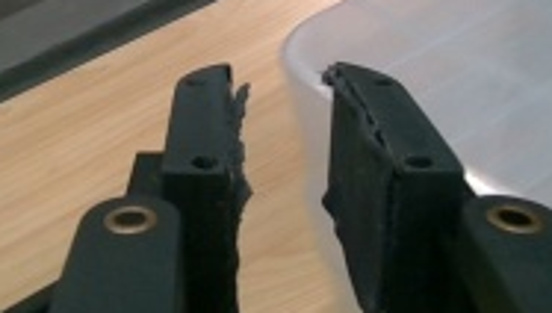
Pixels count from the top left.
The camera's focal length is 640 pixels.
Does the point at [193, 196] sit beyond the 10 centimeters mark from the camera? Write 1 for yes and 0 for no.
0
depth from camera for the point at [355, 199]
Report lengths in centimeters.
9.4 centimeters from the camera.
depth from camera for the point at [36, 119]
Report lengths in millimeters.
Maybe 476 millimeters.
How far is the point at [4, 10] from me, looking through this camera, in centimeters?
The point at [4, 10] sits about 159.0 centimeters away.
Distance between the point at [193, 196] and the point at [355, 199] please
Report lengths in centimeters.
The distance is about 2.8 centimeters.
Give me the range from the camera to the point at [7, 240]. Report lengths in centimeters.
Maybe 40.9 centimeters.
